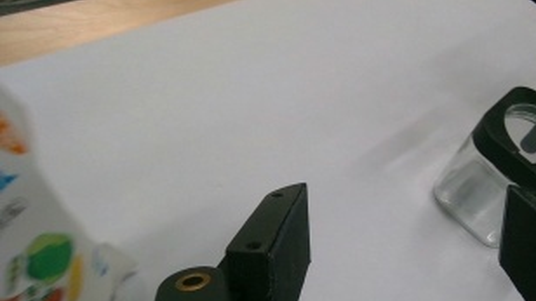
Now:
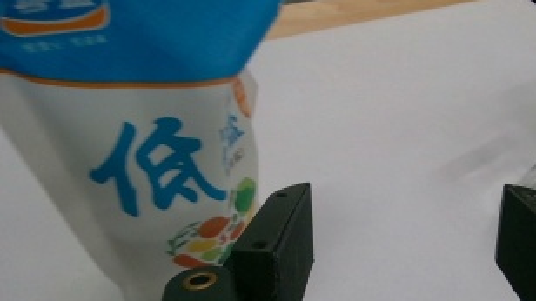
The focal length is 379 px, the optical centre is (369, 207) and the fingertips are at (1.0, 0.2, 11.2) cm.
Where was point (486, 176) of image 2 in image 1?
[415, 160]
